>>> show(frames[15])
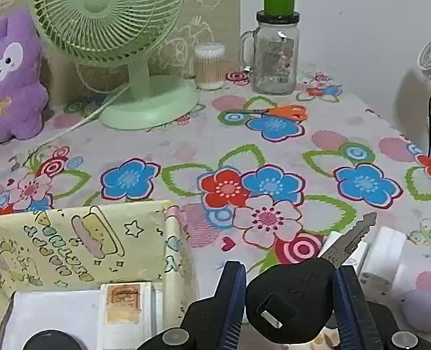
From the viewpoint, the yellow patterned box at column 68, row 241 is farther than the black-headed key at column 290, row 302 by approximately 13.6 cm.
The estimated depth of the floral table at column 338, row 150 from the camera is 44.1 cm.
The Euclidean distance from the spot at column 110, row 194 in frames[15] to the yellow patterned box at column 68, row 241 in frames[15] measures 16.4 cm.
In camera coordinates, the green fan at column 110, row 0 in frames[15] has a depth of 37.0 cm.
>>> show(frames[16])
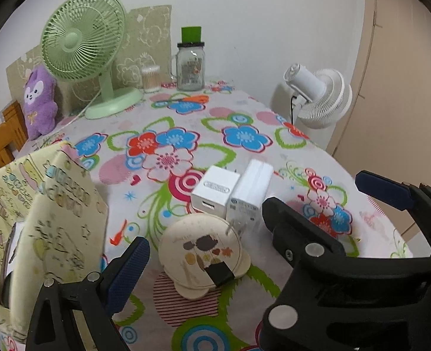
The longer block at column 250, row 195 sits 14.6 cm from the camera.
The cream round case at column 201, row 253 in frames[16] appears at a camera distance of 14.5 cm.
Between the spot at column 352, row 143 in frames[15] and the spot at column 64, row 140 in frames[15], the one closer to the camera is the spot at column 352, row 143 in frames[15].
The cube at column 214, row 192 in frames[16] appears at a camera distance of 17.4 cm.
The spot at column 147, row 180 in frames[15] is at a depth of 42.4 cm.
